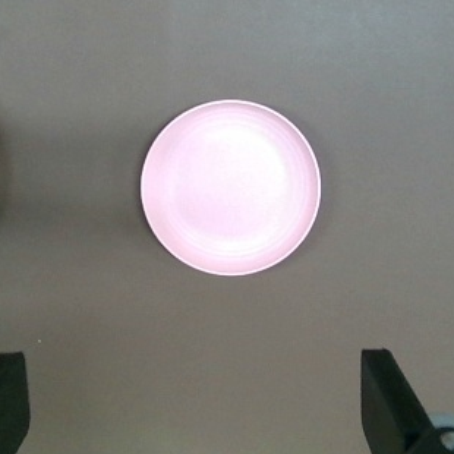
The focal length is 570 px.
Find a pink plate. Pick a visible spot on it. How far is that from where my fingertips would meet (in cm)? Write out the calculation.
Where the fingertips would meet: at (194, 361), depth ≈ 16.4 cm
Pink plate: at (230, 188), depth ≈ 63.8 cm
Ahead = object depth - fingertip depth = 63.8 - 16.4 = 47.4 cm
Right of the fingertips ≈ 0.9 cm
Down from the fingertips ≈ -2.2 cm
Total distance = √(ahead² + right² + down²) = √(47.4² + 0.9² + (-2.2)²) = 47.5 cm
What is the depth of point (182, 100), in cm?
63.0
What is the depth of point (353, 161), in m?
0.64
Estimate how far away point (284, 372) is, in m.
0.68
